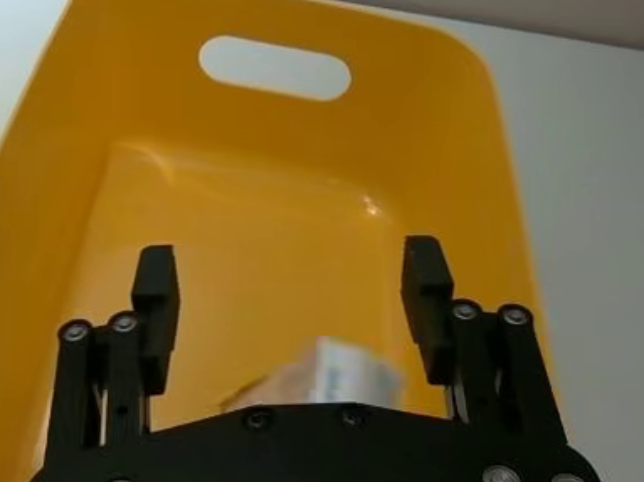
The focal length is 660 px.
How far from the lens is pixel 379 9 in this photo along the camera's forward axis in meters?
0.525

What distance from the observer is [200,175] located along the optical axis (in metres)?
0.374

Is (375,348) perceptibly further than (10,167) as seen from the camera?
Yes

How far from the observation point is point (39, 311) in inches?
11.32

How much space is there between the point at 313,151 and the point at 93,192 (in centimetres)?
12.5

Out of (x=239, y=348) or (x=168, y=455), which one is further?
(x=239, y=348)

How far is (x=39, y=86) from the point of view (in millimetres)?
252

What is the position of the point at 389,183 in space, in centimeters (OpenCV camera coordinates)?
(3.8, -3.3, 38.6)

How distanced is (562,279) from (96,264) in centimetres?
26.3

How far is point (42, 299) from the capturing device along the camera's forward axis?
0.947 ft

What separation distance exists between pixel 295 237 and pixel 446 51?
4.96 inches

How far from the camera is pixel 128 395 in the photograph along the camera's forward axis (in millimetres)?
138

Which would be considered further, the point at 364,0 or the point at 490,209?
the point at 364,0

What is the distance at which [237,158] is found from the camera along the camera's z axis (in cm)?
38.0

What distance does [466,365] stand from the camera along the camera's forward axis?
5.88 inches

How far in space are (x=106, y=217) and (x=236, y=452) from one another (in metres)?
0.253

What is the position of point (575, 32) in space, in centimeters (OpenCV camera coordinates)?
(20.5, -17.0, 54.3)

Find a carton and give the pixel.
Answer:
(322, 375)
